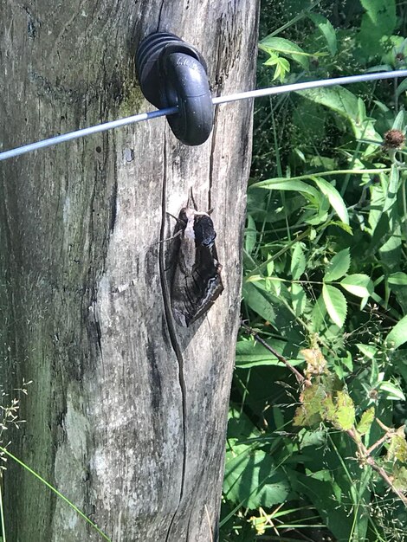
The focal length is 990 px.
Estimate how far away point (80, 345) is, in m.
0.468
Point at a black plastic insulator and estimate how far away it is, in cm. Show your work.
Position in the image: (177, 84)
Opposite edges: (152, 34), (203, 142)
Size in the image = √((203 − 152)² + (142 − 34)²) = 119 px
Actual size ≈ 4.7 cm
Distance from the camera = focal length × actual size ÷ size in the image = 990 × 4.7 ÷ 119 = 39.1 cm
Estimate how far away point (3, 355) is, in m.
0.512
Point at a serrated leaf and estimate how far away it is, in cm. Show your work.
Position in the image: (254, 479)
Opposite edges: (226, 461), (284, 500)
Size in the image = √((284 − 226)² + (500 − 461)²) = 70 px
Actual size ≈ 4.5 cm
Distance from the camera = focal length × actual size ÷ size in the image = 990 × 4.5 ÷ 70 = 63.6 cm
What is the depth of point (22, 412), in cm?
51.5
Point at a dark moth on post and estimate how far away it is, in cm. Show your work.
Position in the image: (193, 265)
Opposite edges: (188, 325), (191, 196)
Size in the image = √((191 − 188)² + (325 − 196)²) = 129 px
Actual size ≈ 6.0 cm
Distance from the camera = focal length × actual size ÷ size in the image = 990 × 6.0 ÷ 129 = 46.0 cm
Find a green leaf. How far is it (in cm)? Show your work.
Position in the image: (345, 109)
Opposite edges: (312, 88), (379, 136)
Size in the image = √((379 − 312)² + (136 − 88)²) = 82 px
Actual size ≈ 5.6 cm
Distance from the camera = focal length × actual size ÷ size in the image = 990 × 5.6 ÷ 82 = 67.6 cm
